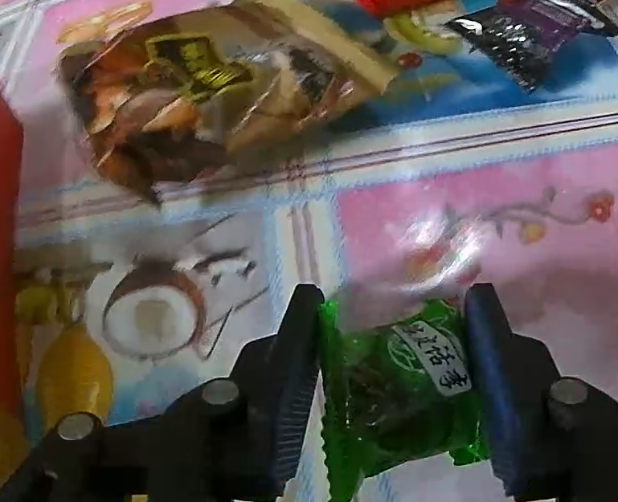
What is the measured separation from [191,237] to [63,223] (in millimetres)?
52

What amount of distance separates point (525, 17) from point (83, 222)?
0.571ft

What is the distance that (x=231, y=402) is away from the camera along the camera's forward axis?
0.08m

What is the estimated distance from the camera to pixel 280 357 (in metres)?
0.10

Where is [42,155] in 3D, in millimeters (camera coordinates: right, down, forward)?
(-108, -33, 176)

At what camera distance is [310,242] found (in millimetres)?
144

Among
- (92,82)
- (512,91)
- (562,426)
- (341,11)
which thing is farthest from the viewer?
(341,11)

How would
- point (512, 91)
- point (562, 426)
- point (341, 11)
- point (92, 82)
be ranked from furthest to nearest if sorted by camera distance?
point (341, 11)
point (512, 91)
point (92, 82)
point (562, 426)

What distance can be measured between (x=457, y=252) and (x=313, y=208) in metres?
0.04

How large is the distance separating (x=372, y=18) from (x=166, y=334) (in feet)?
0.47

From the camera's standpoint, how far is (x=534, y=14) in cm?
15.1

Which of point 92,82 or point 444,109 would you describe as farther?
point 444,109

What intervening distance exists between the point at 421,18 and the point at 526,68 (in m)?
0.05

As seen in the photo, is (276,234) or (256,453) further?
(276,234)

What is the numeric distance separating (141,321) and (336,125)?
0.09 m

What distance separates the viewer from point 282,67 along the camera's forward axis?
144mm

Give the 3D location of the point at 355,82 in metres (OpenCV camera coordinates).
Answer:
(0.014, -0.051, 0.145)

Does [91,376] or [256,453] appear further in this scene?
[91,376]

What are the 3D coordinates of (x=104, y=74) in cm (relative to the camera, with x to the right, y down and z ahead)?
(-6.3, -5.0, 13.4)

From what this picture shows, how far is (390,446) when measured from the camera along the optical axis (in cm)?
9.6

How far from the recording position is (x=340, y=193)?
0.15 meters

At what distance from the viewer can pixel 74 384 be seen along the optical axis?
0.13 m

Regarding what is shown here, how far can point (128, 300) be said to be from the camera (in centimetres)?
14.3
